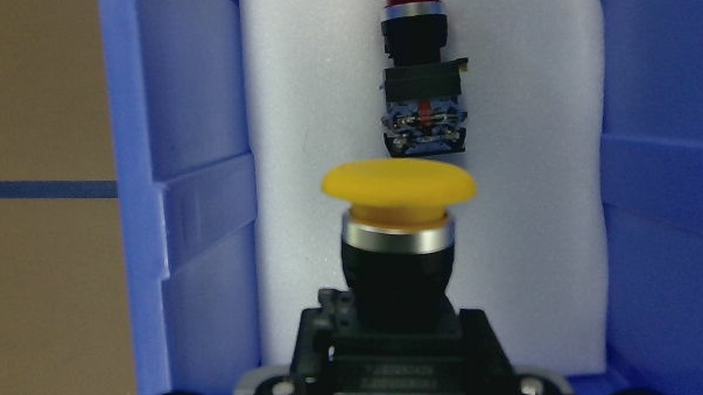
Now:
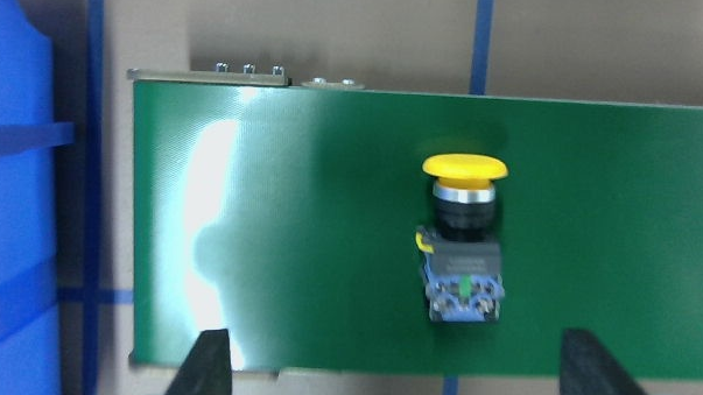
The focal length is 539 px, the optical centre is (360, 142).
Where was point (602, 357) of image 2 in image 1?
on the gripper
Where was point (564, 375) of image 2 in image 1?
on the gripper
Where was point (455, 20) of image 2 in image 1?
out of view
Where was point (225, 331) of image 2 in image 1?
on the gripper
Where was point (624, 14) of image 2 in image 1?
out of view
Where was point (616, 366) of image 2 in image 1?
on the gripper
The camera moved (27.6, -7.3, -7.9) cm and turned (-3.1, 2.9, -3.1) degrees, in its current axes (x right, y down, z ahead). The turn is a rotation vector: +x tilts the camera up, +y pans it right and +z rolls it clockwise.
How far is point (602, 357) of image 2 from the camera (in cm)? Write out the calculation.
Match in image 1: it moves with the camera, so can't triangulate
Depth by eye ≈ 12.8 cm
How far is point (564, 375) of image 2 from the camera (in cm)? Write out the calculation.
Match in image 1: it moves with the camera, so can't triangulate
Depth by eye ≈ 14.5 cm
